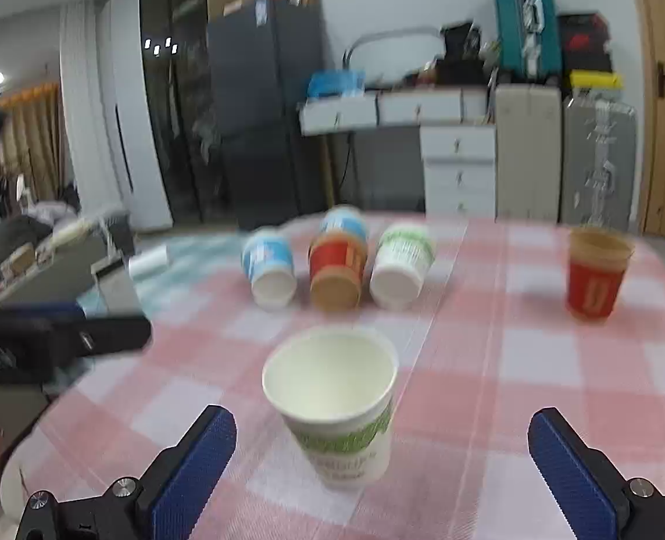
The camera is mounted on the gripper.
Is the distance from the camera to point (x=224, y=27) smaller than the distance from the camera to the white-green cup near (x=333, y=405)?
no

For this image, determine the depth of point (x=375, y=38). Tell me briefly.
From where the picture was taken, point (x=375, y=38) is about 1.88 meters away.

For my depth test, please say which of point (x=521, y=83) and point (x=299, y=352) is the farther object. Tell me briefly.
Between point (x=521, y=83) and point (x=299, y=352), the more distant from the lens is point (x=521, y=83).

